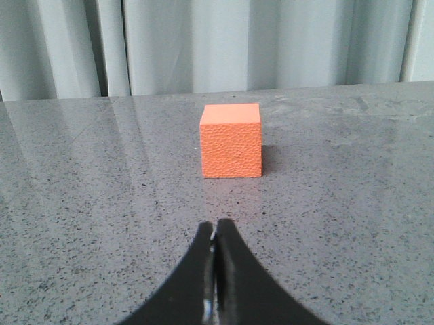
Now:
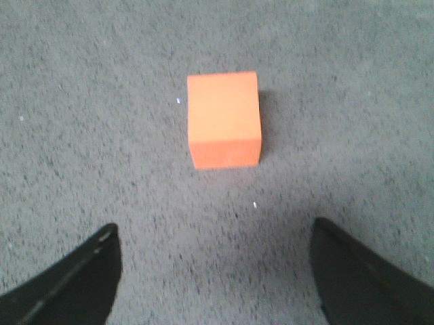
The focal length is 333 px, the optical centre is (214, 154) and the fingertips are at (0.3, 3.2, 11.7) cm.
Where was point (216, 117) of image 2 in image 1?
[225, 115]
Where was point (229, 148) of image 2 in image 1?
[234, 138]
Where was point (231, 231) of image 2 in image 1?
[231, 211]
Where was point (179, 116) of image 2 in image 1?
[194, 155]
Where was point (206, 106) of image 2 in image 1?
[217, 112]
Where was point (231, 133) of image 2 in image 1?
[236, 120]
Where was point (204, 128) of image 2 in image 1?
[214, 119]
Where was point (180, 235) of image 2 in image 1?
[179, 212]
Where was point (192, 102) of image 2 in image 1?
[207, 112]
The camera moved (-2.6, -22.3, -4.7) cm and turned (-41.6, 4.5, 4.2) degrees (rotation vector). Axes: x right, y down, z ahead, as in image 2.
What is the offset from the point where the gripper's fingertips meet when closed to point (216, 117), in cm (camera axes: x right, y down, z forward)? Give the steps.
Same point in image 1: (225, 115)
Lens distortion: small
With the camera's turn undone = (225, 115) rotated by (41.6, -4.5, -4.2) degrees = (180, -220)
Parallax in y = -220 - 117 = -337 px
Pixels from centre = -220 - 154 = -374 px
Depth = (focal length × move down - pixels from centre × move ahead) / parallax = (333 × (-22.3) - (-374) × (-4.7)) / (-337) = (-7425.9 - 1757.8) / (-337) = -9183.7 / (-337) = 27.3 cm
Right of the camera = (x - centre x) × depth / focal length = (216 - 214) × 27.3 / 333 = 0.2 cm
Down from the camera = (y - centre y) × depth / focal length = (117 - 154) × 27.3 / 333 = -3.0 cm
Offset = (right, down, depth) - fingertips = (0.2, -3.0, 27.3) - (0.3, 3.2, 11.7) = (-0.1, -6.2, 15.6) cm
Between the fingers? no
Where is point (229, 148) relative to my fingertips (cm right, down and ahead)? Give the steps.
Same point in image 1: (234, 138)
Lens distortion: small
With the camera's turn undone = (234, 138) rotated by (41.6, -4.5, -4.2) degrees = (196, -172)
Parallax in y = -172 - 148 = -320 px
Pixels from centre = -172 - 154 = -326 px
Depth = (focal length × move down - pixels from centre × move ahead) / parallax = (333 × (-22.3) - (-326) × (-4.7)) / (-320) = (-7425.9 - 1532.2) / (-320) = -8958.1 / (-320) = 28.0 cm
Right of the camera = (x - centre x) × depth / focal length = (229 - 214) × 28.0 / 333 = 1.3 cm
Down from the camera = (y - centre y) × depth / focal length = (148 - 154) × 28.0 / 333 = -0.5 cm
Offset = (right, down, depth) - fingertips = (1.3, -0.5, 28.0) - (0.3, 3.2, 11.7) = (1.0, -3.7, 16.3) cm
Between the fingers? no
